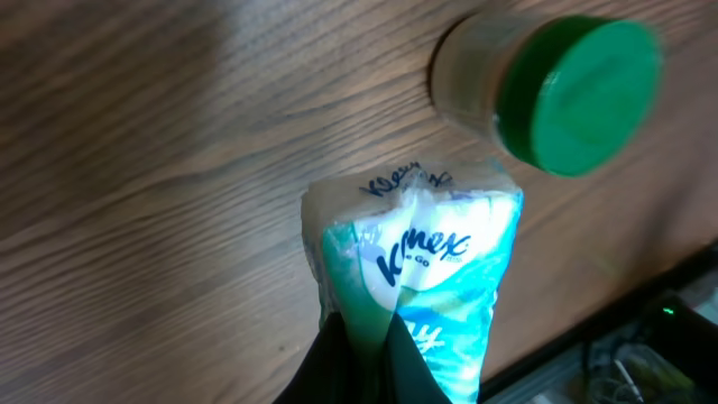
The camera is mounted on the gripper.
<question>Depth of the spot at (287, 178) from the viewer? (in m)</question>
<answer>Estimated at 0.209 meters.</answer>
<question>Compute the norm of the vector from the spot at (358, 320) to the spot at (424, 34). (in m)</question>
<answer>Roughly 0.169 meters in a straight line.</answer>
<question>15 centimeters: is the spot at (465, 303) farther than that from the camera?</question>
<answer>No</answer>
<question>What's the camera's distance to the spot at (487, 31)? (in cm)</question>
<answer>Estimated at 17.5 centimeters.</answer>
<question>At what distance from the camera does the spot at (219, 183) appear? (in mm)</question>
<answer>196 millimeters, roughly.</answer>
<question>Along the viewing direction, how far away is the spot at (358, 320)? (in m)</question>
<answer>The camera is 0.080 meters from the spot at (358, 320).</answer>
